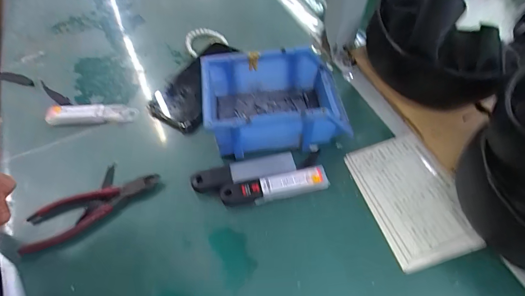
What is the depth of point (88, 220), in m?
0.378
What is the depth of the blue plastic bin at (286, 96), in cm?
41.6
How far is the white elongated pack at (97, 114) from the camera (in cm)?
46.0
